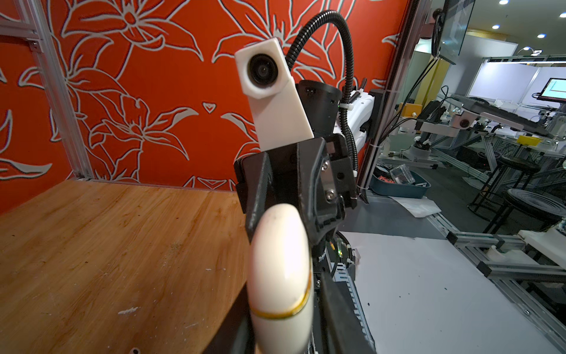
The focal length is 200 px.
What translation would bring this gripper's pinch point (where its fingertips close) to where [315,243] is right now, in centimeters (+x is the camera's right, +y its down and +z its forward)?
(1.6, -1.4, 1.2)

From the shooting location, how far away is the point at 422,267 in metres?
0.51

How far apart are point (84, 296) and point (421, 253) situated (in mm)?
761

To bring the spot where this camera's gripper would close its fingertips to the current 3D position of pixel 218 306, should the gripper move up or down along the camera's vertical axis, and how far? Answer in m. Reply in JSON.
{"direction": "down", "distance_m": 0.184}

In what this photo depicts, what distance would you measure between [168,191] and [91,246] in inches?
9.21

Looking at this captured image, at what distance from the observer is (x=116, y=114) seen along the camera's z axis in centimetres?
65.4

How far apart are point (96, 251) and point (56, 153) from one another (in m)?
0.43

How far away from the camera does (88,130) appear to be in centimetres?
66.9

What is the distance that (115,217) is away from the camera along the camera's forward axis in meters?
0.52

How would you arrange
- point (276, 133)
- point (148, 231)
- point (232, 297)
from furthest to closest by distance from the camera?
point (148, 231)
point (232, 297)
point (276, 133)

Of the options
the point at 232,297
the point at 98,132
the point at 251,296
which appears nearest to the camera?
the point at 251,296

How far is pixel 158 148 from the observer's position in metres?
0.71

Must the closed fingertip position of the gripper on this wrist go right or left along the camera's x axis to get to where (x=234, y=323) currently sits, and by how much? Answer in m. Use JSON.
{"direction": "left", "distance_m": 0.018}

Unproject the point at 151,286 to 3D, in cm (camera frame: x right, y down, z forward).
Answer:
(-26.1, 20.9, 38.3)

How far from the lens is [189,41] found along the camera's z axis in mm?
581

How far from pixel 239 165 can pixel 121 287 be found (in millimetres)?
401

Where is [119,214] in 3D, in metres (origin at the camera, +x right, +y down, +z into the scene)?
(-0.450, 0.111, 0.535)

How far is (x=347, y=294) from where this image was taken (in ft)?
1.38

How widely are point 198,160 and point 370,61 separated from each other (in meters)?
0.66

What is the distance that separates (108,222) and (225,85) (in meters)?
0.48

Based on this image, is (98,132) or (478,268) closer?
(478,268)

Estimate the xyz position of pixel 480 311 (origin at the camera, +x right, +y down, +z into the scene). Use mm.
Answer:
(413, 280, 422)

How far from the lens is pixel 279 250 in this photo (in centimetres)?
7.5

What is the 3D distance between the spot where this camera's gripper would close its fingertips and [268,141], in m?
0.10

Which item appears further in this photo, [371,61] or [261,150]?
[371,61]

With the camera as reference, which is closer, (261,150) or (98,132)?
(261,150)

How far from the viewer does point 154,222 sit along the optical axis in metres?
0.53
